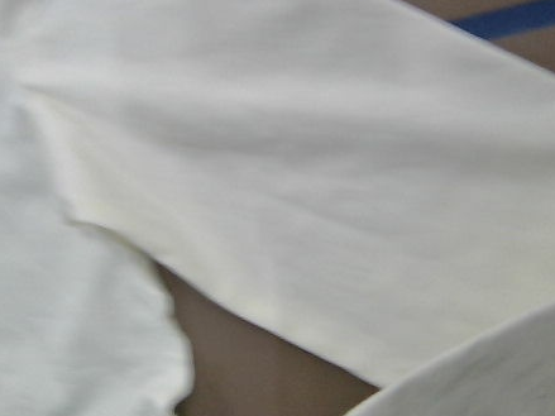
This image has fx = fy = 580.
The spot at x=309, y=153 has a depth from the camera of 24 cm.
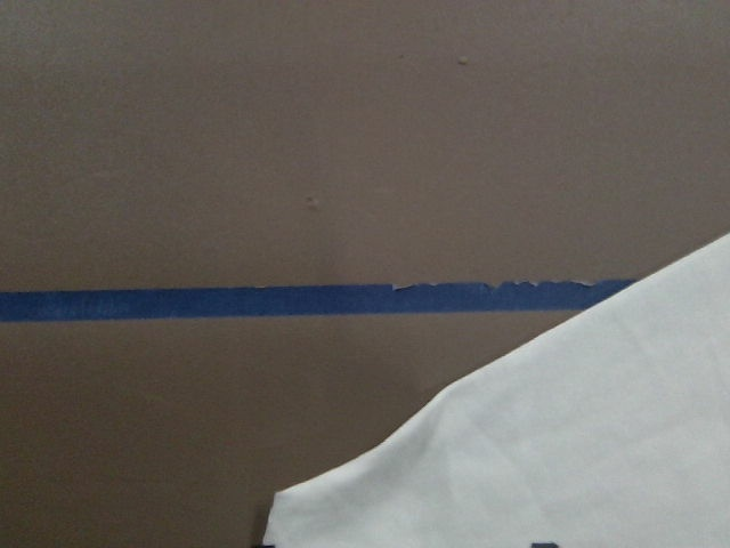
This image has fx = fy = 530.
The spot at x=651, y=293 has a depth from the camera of 18 cm.
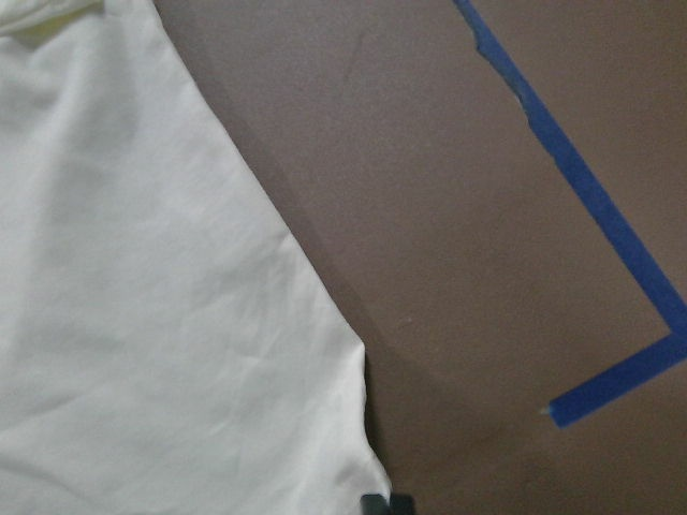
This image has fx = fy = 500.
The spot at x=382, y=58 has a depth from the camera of 22 cm.
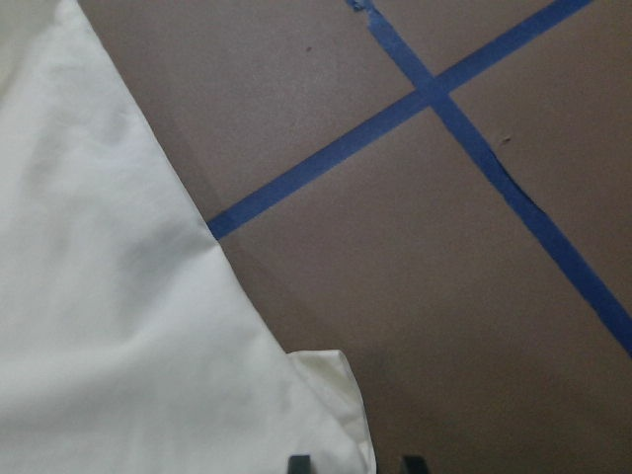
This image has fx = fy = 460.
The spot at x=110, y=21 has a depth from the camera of 23 cm.
